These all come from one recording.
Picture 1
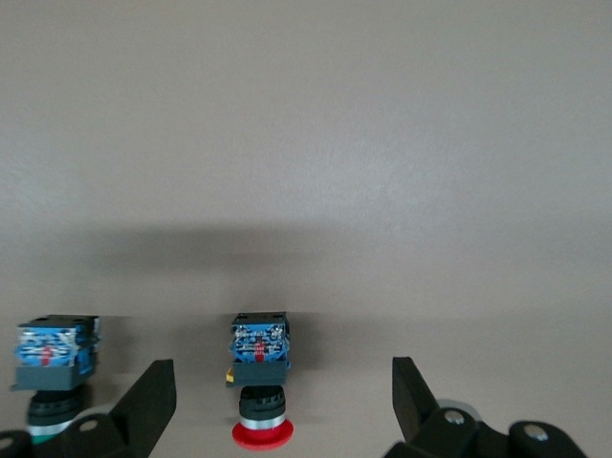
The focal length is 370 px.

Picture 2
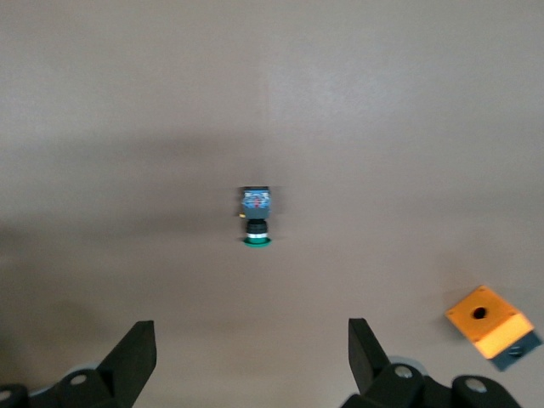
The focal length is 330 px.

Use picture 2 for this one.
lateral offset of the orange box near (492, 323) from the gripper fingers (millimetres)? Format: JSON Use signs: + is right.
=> {"right_mm": 311}
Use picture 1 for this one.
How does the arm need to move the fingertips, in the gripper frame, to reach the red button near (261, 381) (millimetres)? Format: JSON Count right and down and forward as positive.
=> {"right_mm": -17, "down_mm": 39, "forward_mm": 55}
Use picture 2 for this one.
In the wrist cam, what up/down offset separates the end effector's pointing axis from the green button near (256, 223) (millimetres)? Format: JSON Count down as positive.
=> {"down_mm": -4}
